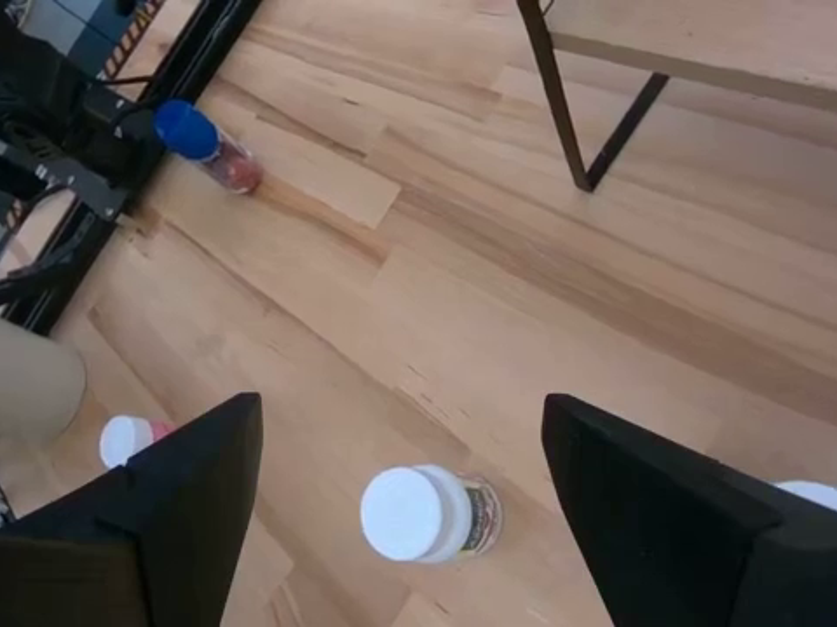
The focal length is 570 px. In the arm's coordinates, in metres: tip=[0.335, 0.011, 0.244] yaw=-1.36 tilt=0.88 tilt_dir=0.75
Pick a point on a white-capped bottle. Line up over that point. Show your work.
White-capped bottle: pixel (428, 516)
Going straight down, the gripper lands at: (616, 494)
Offset right in the picture ≈ -0.070 m
Offset up in the picture ≈ -0.014 m
Picture right, in the arm's axes = (cos(yaw), sin(yaw)) = (cos(-1.36), sin(-1.36)) = (0.209, -0.978)
Picture up, in the arm's axes = (-sin(yaw), cos(yaw)) = (0.978, 0.209)
Move = offset right · picture right + offset up · picture up = -0.070 · (0.209, -0.978) + (-0.014) · (0.978, 0.209) = (-0.028, 0.066) m
Goal = tip + move = (0.335, 0.011) + (-0.028, 0.066) = (0.307, 0.077) m
Distance to move = √((-0.028)² + 0.066²) = 0.072 m
Lined up to begin with (within 0.02 m)? 0.072 ≥ 0.02, so no
